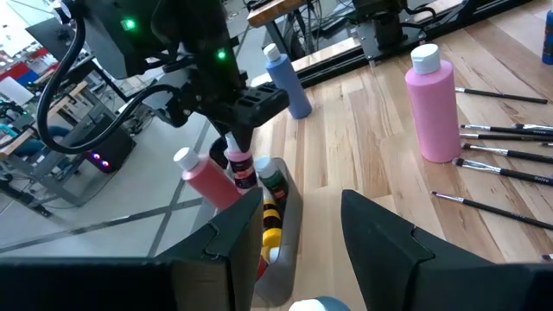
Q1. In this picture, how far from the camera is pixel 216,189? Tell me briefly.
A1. That's 40.3 centimeters.

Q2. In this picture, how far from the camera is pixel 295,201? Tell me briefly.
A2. That's 42.6 centimeters.

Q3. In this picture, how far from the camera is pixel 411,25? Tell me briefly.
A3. That's 61.7 centimeters.

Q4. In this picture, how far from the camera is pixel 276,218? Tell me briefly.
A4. That's 41.2 centimeters.

